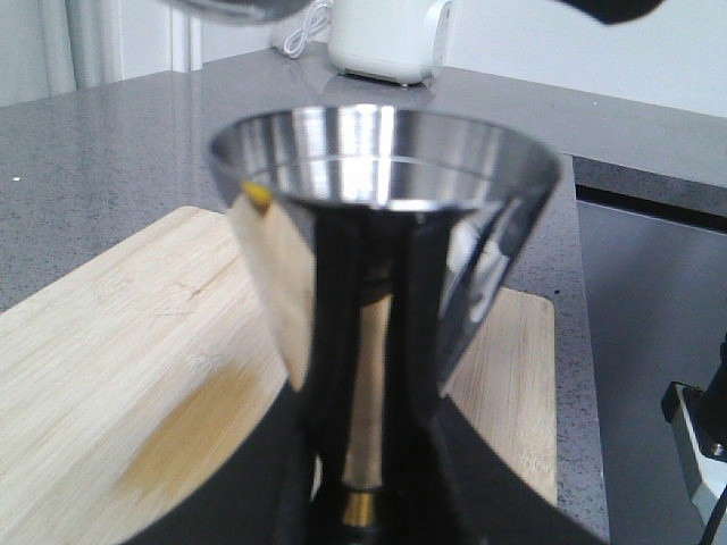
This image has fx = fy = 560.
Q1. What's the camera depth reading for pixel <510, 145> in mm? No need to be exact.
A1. approx. 121 mm

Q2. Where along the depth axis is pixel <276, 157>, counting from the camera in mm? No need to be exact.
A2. approx. 111 mm

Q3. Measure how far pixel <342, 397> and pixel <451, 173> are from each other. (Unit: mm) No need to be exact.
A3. approx. 62 mm

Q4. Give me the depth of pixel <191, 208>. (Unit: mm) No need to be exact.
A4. approx. 421 mm

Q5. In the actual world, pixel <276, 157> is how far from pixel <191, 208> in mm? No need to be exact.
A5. approx. 330 mm

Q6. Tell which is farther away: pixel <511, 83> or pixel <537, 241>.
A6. pixel <511, 83>

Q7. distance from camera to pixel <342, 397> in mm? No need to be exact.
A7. approx. 74 mm

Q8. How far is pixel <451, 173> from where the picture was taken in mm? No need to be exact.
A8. approx. 120 mm

